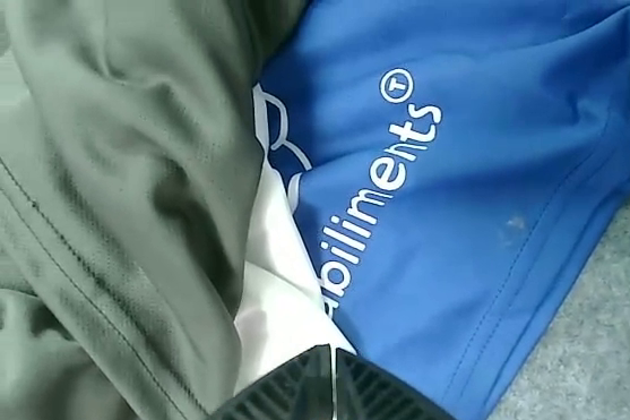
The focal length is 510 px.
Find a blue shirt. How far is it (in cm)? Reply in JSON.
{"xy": [486, 169], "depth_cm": 19.2}
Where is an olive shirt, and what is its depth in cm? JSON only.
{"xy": [114, 203], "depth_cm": 16.1}
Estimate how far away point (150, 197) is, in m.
0.159
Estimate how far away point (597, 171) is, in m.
0.189
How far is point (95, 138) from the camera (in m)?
0.156
